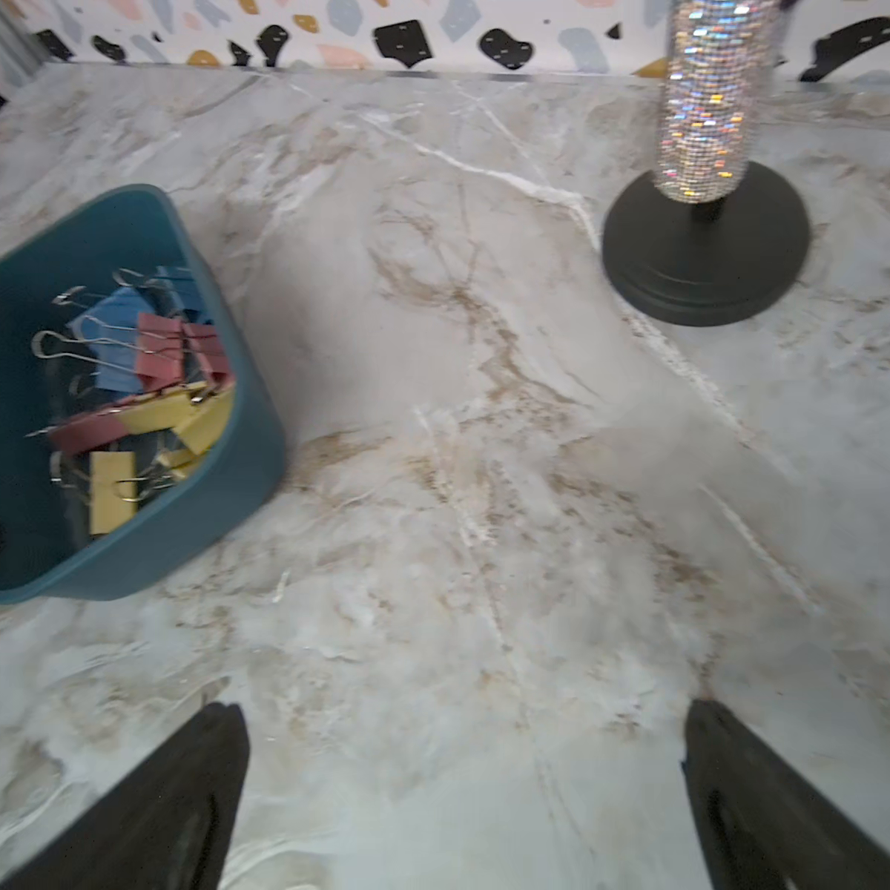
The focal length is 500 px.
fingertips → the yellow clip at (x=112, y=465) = 0.310 m.
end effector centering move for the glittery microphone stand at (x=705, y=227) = 0.132 m right, 0.063 m up.
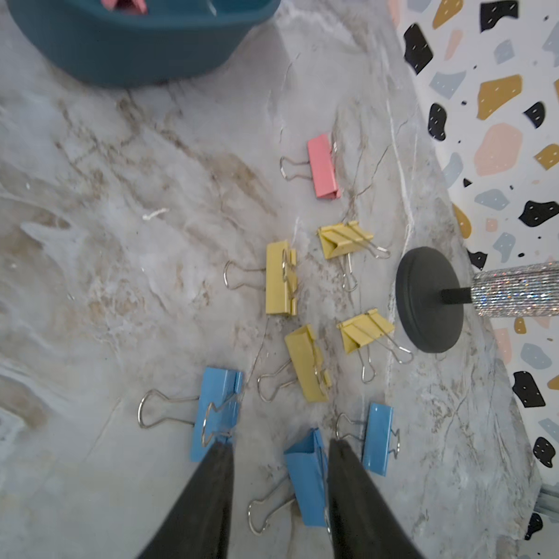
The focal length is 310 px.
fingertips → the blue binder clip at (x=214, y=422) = 0.113 m.
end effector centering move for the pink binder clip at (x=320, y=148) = 0.033 m right, 0.059 m up.
